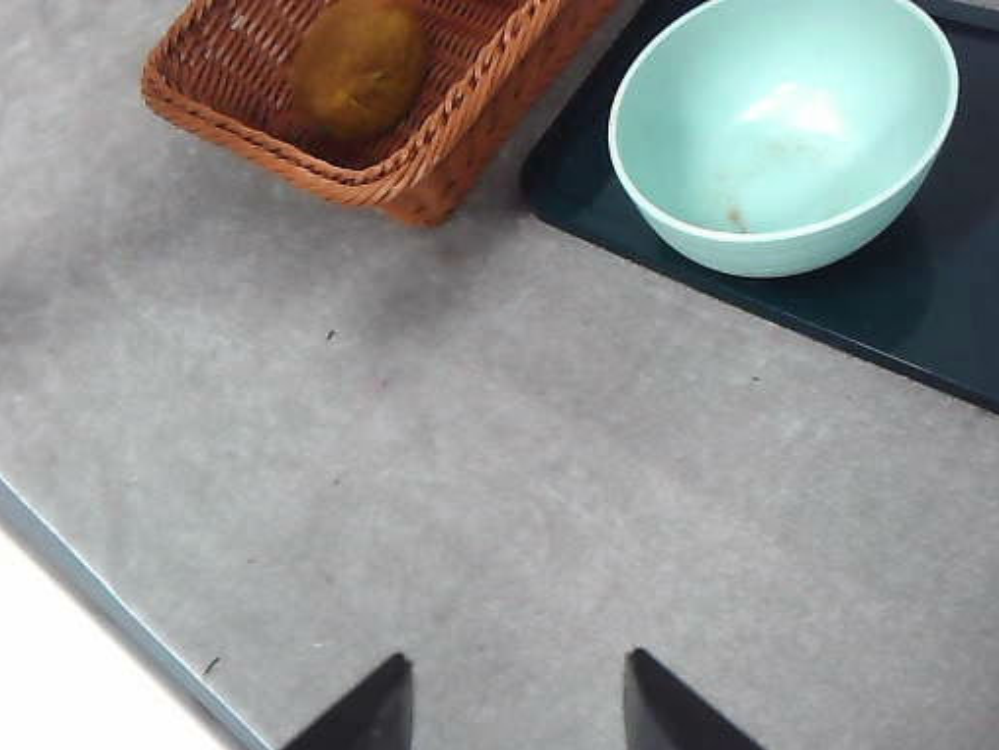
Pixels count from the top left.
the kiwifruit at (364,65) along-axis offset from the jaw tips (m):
0.347
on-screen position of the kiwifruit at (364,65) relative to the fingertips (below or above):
above
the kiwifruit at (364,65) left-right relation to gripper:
left
